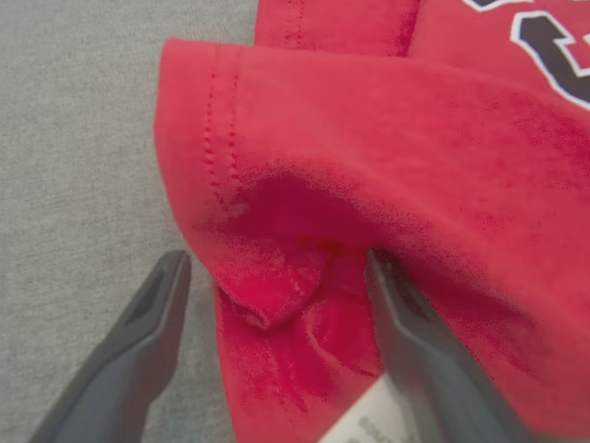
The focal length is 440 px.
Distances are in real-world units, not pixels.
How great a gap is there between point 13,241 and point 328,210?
0.099 metres

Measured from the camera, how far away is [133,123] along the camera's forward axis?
0.523ft

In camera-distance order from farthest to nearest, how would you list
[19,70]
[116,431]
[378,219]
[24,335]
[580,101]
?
[19,70]
[580,101]
[24,335]
[378,219]
[116,431]

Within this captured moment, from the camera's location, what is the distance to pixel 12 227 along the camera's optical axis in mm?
131

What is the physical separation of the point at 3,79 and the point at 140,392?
171mm

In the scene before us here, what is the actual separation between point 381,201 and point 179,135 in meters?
0.045

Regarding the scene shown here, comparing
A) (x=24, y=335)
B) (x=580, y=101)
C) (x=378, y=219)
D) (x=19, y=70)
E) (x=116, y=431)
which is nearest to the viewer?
(x=116, y=431)

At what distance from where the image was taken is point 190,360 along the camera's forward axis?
0.108 m

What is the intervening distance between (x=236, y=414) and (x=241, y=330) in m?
0.020

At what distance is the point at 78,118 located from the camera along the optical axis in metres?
0.163

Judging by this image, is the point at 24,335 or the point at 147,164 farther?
the point at 147,164

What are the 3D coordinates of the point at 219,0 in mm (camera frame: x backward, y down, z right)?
(-222, -113, -38)

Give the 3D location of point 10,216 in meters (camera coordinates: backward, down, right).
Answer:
(-0.134, -0.002, -0.089)

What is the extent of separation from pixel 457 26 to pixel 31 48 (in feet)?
0.602

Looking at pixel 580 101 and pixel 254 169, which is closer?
pixel 254 169

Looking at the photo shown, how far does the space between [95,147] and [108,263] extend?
0.050 meters

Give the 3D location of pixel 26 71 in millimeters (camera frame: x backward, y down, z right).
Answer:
(-185, -65, -116)

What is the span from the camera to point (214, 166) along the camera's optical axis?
93mm

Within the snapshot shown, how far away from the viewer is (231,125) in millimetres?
93

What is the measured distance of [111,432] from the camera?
2.47 inches

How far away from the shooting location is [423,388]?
0.235ft

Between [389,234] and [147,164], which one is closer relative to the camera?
[389,234]

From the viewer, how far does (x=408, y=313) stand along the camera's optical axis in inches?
3.21
